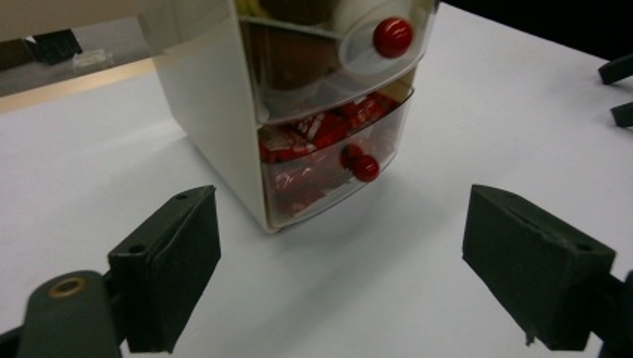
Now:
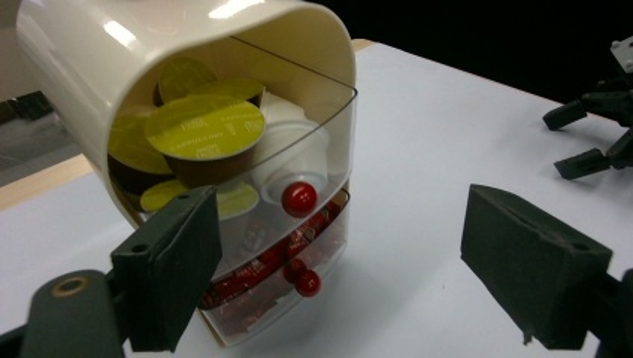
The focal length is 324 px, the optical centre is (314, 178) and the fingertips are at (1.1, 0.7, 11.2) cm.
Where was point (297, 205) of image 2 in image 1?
[389, 42]
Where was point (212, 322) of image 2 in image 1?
[268, 188]
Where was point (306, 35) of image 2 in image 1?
out of view
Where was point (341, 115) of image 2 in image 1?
out of view
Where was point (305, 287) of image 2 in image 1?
[363, 171]
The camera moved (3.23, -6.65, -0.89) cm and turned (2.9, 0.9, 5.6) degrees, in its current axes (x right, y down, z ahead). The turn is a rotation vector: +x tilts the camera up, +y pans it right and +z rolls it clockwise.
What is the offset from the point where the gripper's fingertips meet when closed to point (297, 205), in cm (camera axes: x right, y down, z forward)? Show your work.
Same point in image 1: (389, 42)
Lens distortion: small
Corrected for the turn = (389, 42) rotated by (-2.9, -0.9, -5.6) degrees = (370, 55)
Parallax in y = 55 - 205 = -150 px
Pixels from centre = 55 - 178 = -123 px
Depth = (focal length × move down - pixels from centre × move ahead) / parallax = (324 × (-6.65) - (-123) × (-0.89)) / (-150) = (-2154.6 - 109.47) / (-150) = -2264.07 / (-150) = 15.1 cm
Right of the camera = (x - centre x) × depth / focal length = (297 - 314) × 15.1 / 324 = -0.8 cm
Down from the camera = (y - centre y) × depth / focal length = (205 - 178) × 15.1 / 324 = 1.3 cm
Offset = (right, down, depth) - fingertips = (-0.8, 1.3, 15.1) - (1.1, 0.7, 11.2) = (-1.9, 0.6, 3.9) cm
Would the fingertips close on that exact spot? no
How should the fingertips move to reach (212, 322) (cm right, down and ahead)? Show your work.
Same point in image 1: (268, 188)
Lens distortion: small
Corrected for the turn = (268, 188) rotated by (-2.9, -0.9, -5.6) degrees = (265, 209)
Parallax in y = 209 - 322 = -113 px
Pixels from centre = 209 - 178 = 31 px
Depth = (focal length × move down - pixels from centre × move ahead) / parallax = (324 × (-6.65) - 31 × (-0.89)) / (-113) = (-2154.6 - (-27.59)) / (-113) = -2127.01 / (-113) = 18.8 cm
Right of the camera ≈ -6.0 cm
Down from the camera ≈ 8.5 cm
Offset = (right, down, depth) - fingertips = (-6.0, 8.5, 18.8) - (1.1, 0.7, 11.2) = (-7.1, 7.8, 7.6) cm
Would the fingertips close on that exact spot? no
